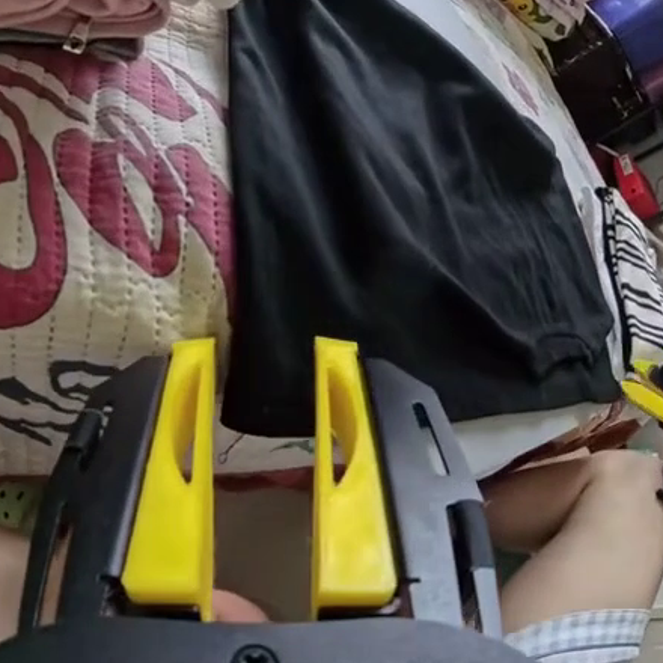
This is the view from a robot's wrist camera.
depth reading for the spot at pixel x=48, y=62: 15.1cm
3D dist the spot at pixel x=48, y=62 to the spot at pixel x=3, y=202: 9.3cm
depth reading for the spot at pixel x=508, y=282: 34.6cm
